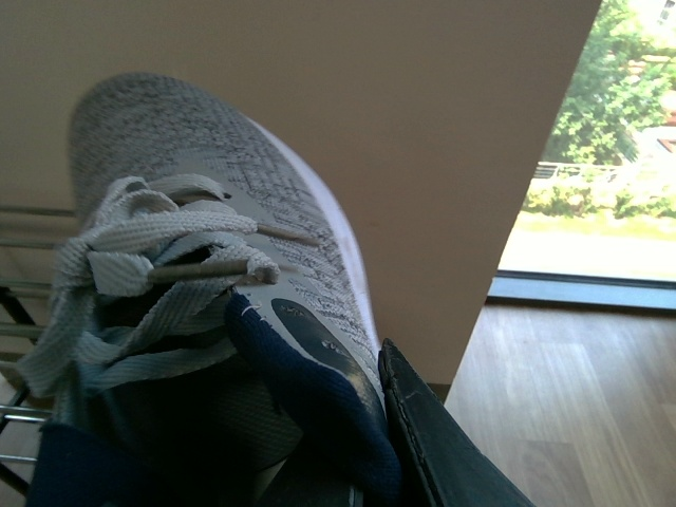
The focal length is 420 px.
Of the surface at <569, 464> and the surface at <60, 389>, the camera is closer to the surface at <60, 389>.
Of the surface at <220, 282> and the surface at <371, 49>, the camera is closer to the surface at <220, 282>.
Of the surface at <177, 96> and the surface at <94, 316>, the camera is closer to the surface at <94, 316>.
